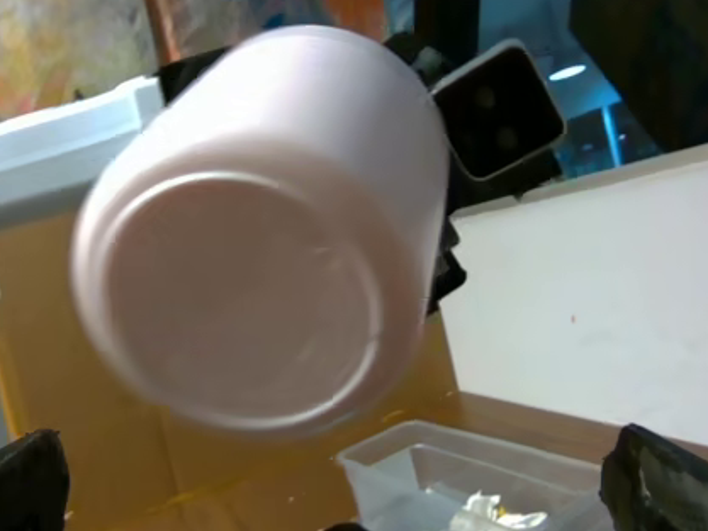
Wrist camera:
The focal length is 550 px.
I want to know how far the surface at (564, 22) is from the camera. No need to be exact.
Answer:
That's 93 centimetres.
Compared with the surface at (320, 501), is the surface at (479, 518) farther from the camera? Yes or no?
Answer:
no
I'd like the distance from the camera to the surface at (241, 209). No need to be exact.
Answer:
8 centimetres from the camera.
Can you estimate how far the surface at (218, 201) is from the surface at (479, 518)? No need to be exact.
Answer:
approx 54 centimetres
I'm trying to tell which is farther from the camera, the surface at (257, 16) or the surface at (218, 201).
Answer:
The surface at (257, 16) is further.
